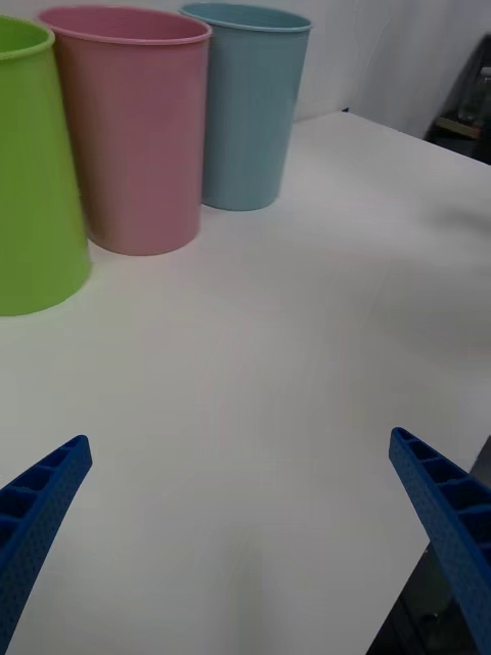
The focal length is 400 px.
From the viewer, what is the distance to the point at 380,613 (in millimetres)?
250

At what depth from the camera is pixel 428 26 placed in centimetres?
101.8

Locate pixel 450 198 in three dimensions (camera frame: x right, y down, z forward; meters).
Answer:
(0.355, -0.227, 0.686)

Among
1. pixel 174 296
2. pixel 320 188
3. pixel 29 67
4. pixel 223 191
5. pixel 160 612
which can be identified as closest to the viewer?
pixel 160 612

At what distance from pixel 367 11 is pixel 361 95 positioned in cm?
18.1

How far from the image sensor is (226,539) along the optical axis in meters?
0.274

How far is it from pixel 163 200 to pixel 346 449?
0.323 meters

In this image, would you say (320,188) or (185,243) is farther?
(320,188)

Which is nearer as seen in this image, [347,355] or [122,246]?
[347,355]

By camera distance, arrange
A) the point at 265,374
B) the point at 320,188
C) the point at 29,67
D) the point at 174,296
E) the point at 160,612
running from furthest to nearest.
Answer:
1. the point at 320,188
2. the point at 174,296
3. the point at 265,374
4. the point at 29,67
5. the point at 160,612

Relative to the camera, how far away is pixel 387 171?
739 millimetres

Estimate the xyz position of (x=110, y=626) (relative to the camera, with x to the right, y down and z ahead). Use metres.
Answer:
(-0.079, 0.175, 0.235)

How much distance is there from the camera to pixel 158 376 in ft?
1.211

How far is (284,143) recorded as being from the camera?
0.553 m

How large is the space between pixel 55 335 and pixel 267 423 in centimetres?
22.3

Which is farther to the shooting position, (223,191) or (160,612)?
(223,191)

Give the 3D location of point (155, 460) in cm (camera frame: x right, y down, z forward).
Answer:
(-6.8, 10.1, 31.1)

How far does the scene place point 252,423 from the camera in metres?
0.340

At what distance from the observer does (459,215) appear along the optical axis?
646 millimetres

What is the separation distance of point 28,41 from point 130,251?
0.215 meters

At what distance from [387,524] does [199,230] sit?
16.08 inches

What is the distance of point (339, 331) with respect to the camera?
16.87 inches

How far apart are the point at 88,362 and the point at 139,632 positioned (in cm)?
21.9
